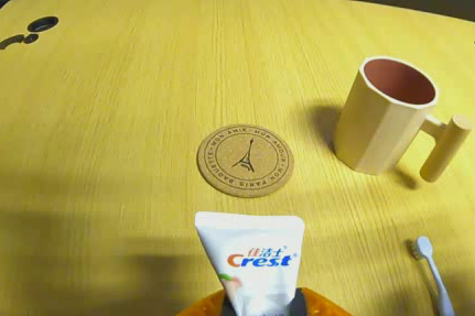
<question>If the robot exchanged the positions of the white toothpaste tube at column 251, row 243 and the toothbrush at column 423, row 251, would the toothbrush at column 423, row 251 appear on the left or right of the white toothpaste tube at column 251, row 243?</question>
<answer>left</answer>
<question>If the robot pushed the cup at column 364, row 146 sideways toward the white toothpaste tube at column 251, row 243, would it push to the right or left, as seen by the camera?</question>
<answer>left</answer>
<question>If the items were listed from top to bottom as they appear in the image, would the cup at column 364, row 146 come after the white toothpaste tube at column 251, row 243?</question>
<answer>no</answer>
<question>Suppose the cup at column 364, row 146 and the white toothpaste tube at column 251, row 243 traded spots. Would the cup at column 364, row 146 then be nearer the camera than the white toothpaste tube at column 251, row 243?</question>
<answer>yes</answer>
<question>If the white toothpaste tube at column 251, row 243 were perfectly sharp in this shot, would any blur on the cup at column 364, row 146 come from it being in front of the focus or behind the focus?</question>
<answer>behind the focus</answer>
